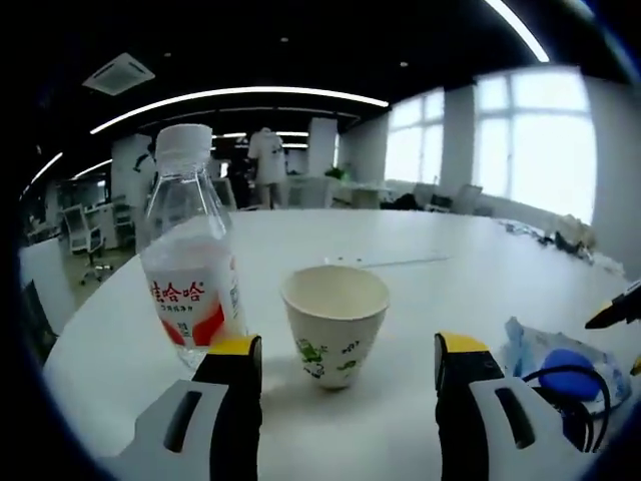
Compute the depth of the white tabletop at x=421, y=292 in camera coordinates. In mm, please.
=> 290
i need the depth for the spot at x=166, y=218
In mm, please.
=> 73
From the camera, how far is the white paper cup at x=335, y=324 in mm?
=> 107
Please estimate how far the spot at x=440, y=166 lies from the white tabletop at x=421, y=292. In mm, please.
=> 3231
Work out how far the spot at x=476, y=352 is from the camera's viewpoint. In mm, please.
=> 78
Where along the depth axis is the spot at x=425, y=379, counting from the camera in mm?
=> 145
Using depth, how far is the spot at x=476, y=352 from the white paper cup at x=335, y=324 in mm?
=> 74
